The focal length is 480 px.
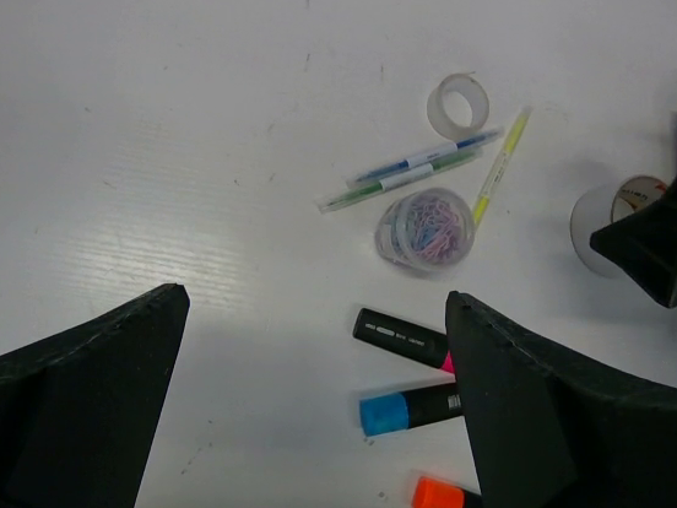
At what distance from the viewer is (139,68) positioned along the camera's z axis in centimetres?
35.4

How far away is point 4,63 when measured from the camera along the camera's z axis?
33.1 cm

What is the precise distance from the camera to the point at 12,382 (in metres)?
0.074

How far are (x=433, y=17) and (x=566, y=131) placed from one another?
6.32 inches

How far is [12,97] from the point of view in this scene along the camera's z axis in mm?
330

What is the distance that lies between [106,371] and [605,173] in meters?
0.470

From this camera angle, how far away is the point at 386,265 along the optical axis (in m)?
0.385

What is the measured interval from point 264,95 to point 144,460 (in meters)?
0.310

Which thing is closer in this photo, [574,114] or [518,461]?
[518,461]

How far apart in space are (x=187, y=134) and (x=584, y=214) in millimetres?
342

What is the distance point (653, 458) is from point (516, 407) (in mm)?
38

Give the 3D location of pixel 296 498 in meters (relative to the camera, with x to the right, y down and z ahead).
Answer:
(-0.031, 0.176, 0.348)

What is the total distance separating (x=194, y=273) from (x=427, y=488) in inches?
9.27

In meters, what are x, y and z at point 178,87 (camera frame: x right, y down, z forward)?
(-0.121, -0.126, 0.359)

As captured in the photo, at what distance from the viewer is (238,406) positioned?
0.345 metres

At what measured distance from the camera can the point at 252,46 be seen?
0.378m

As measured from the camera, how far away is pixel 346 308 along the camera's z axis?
37.2cm

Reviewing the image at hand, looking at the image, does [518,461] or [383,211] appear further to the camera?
[383,211]

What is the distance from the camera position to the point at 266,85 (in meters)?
0.377

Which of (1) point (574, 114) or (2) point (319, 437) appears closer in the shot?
(2) point (319, 437)

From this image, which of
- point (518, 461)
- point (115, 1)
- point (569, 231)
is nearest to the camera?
point (518, 461)

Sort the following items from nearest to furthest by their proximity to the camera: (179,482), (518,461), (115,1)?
(518,461), (179,482), (115,1)

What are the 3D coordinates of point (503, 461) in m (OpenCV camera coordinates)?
(0.034, 0.043, 0.100)
